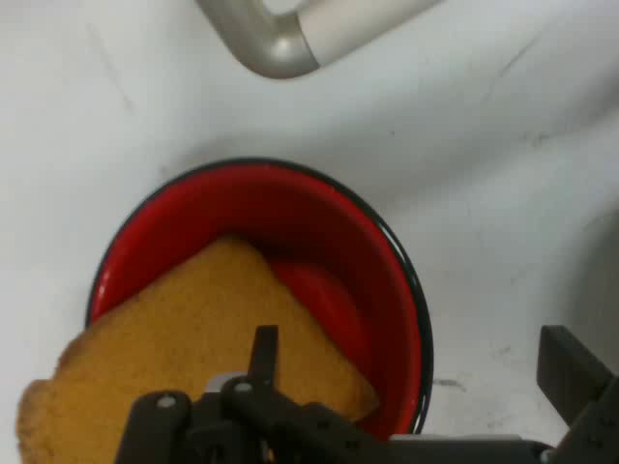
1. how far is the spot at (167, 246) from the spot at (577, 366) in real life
Just about 202 millimetres.
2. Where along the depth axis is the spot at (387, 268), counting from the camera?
The camera is 259 millimetres from the spot at (387, 268).
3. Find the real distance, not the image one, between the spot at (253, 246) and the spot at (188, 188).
About 50 millimetres apart.
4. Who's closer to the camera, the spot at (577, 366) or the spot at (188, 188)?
The spot at (577, 366) is the nearer one.
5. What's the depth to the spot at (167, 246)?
Approximately 292 millimetres.
